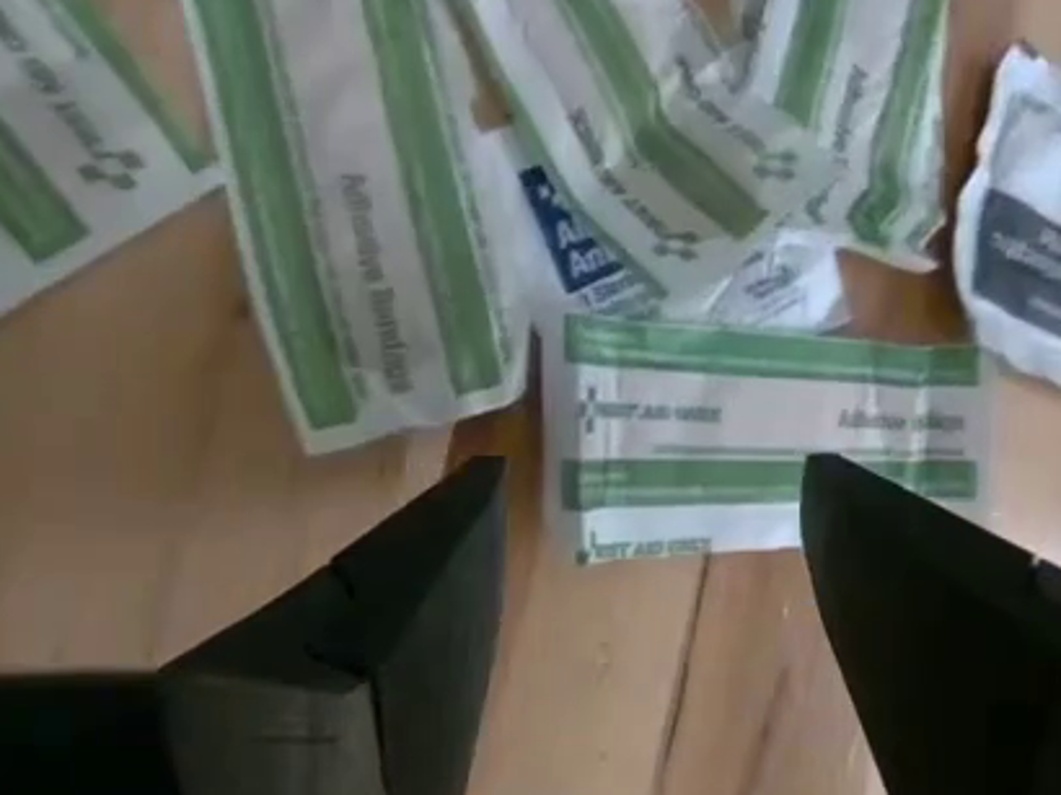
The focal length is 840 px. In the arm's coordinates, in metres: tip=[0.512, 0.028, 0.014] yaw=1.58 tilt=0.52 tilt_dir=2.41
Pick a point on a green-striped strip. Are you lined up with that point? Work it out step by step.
Green-striped strip: at (772, 425)
Going straight down, the gripper lands at: (621, 466)
Error right in the picture ~ 0.026 m
Error up in the picture ~ 0.006 m
Picture right, in the arm's axes = (cos(yaw), sin(yaw)) = (cos(1.58), sin(1.58)) = (-0.009, 1.000)
Picture up, in the arm's axes = (-sin(yaw), cos(yaw)) = (-1.000, -0.009)
Move = error right * picture right + error up * picture up = 0.026 * (-0.009, 1.000) + 0.006 * (-1.000, -0.009) = (-0.006, 0.026) m
New position = tip + move = (0.512, 0.028) + (-0.006, 0.026) = (0.506, 0.054) m
Length of the move = sqrt((-0.006)**2 + 0.026**2) = 0.027 m
Lined up (within 0.02 m)? 0.027 >= 0.02, so no
